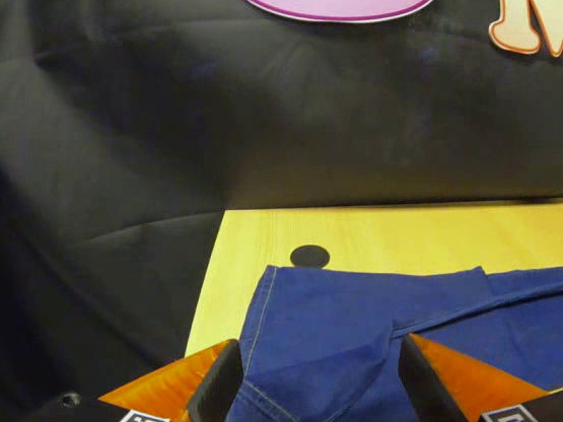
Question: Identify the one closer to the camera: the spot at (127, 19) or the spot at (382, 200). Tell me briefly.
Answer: The spot at (127, 19) is nearer.

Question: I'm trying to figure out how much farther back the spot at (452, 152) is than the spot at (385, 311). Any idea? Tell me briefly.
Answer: It's 5.8cm deeper.

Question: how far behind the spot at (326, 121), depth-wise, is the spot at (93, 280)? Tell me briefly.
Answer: Roughly 7.0cm.

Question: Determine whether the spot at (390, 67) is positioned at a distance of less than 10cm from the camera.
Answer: no

